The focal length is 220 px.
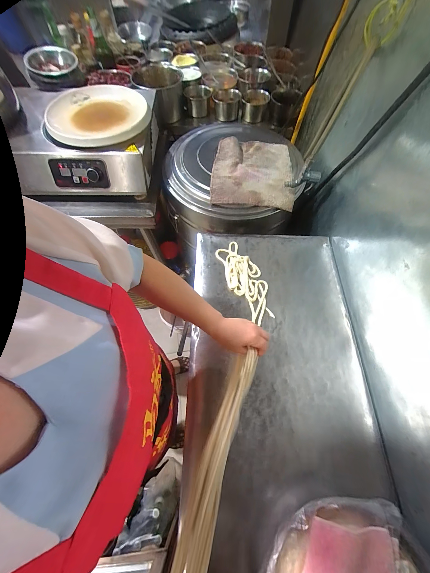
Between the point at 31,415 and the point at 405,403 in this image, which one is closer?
the point at 31,415

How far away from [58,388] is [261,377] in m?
0.40

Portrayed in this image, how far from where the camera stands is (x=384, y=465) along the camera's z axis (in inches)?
16.37

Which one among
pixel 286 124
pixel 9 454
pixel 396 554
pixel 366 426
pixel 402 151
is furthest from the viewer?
pixel 286 124

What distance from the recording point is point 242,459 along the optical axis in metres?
0.42

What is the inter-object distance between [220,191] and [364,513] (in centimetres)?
74.3

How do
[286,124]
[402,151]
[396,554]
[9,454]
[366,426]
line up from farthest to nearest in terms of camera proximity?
[286,124] → [402,151] → [366,426] → [396,554] → [9,454]

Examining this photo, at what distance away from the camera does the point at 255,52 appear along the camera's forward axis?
1.07 m

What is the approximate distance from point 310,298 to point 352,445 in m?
0.32

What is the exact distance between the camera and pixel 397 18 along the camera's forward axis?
40.5 cm

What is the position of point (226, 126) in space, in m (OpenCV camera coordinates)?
(0.045, -0.619, 0.842)

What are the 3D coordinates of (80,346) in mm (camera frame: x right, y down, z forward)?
(-128, 57, 206)

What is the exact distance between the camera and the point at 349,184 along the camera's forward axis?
23.55 inches

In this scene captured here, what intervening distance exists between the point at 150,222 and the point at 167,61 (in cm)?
84.3

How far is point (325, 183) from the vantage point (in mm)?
678

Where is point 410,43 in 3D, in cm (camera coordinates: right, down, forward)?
(38.1, -47.4, 42.5)

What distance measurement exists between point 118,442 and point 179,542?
1.021 ft

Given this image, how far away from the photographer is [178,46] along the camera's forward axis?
108.1 cm

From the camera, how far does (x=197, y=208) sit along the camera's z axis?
0.67 m

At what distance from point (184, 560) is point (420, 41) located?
992 mm

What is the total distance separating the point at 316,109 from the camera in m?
0.78

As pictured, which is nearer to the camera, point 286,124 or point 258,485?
point 258,485

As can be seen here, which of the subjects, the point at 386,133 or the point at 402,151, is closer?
the point at 386,133
